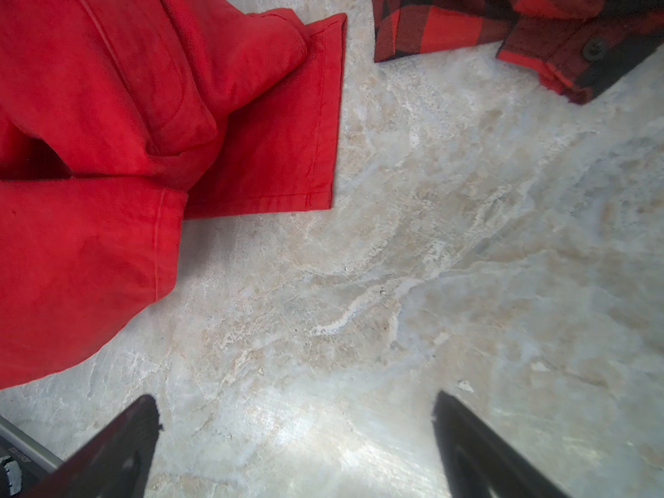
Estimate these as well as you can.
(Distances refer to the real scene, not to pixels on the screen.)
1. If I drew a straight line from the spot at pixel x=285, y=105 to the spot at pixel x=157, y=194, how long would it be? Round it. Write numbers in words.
fifteen centimetres
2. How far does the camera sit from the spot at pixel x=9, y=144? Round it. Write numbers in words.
seventeen centimetres
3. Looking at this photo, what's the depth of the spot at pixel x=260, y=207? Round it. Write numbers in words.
twenty-seven centimetres
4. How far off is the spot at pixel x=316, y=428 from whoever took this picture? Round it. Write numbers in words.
twenty-three centimetres
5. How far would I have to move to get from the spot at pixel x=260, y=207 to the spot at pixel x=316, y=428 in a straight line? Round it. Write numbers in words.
eighteen centimetres
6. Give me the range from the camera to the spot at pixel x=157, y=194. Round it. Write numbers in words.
nineteen centimetres
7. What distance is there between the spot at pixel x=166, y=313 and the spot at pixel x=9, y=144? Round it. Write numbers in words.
eighteen centimetres
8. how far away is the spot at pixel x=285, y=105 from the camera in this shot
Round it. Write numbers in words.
twenty-eight centimetres
